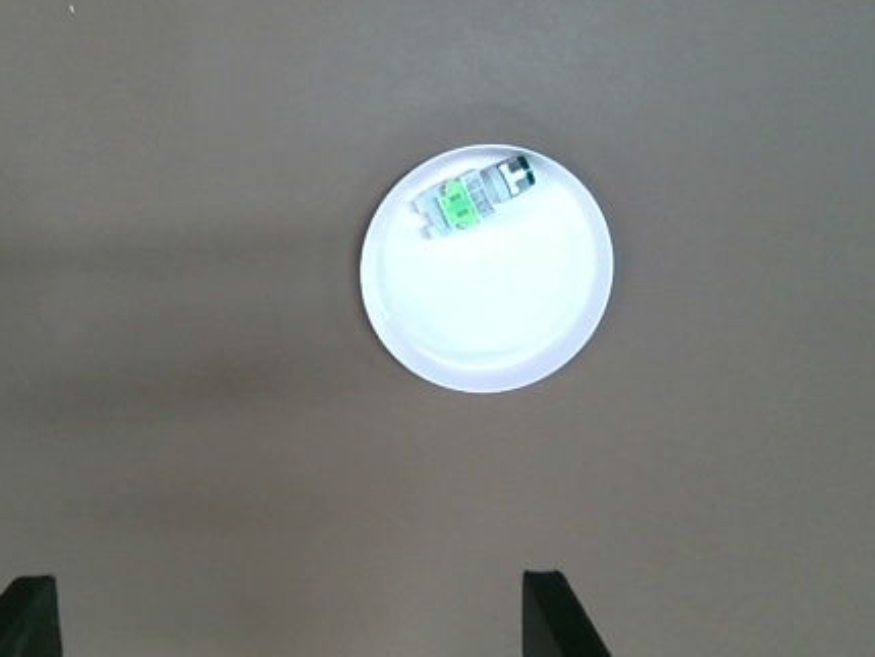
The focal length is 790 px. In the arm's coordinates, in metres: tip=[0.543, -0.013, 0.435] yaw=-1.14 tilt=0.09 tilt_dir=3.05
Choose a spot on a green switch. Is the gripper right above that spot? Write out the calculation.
Green switch: pixel (456, 206)
Spot straight below the gripper: (348, 267)
Error right in the picture ≈ 0.077 m
Error up in the picture ≈ 0.047 m
Picture right, in the arm's axes = (cos(yaw), sin(yaw)) = (cos(-1.14), sin(-1.14)) = (0.418, -0.909)
Picture up, in the arm's axes = (-sin(yaw), cos(yaw)) = (0.909, 0.418)
Move = error right × picture right + error up × picture up = 0.077 × (0.418, -0.909) + 0.047 × (0.909, 0.418) = (0.075, -0.050) m
Goal = tip + move = (0.543, -0.013) + (0.075, -0.050) = (0.618, -0.063) m
Distance to move = √(0.075² + (-0.050)²) = 0.090 m
Lined up (within 0.02 m)? 0.090 ≥ 0.02, so no
